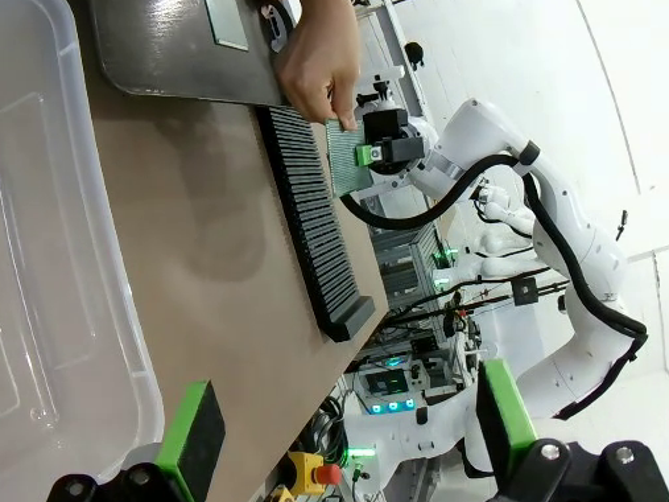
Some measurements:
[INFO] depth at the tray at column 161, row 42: 48 centimetres
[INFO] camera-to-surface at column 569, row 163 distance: 393 centimetres
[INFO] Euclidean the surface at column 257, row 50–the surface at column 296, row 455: 68 centimetres
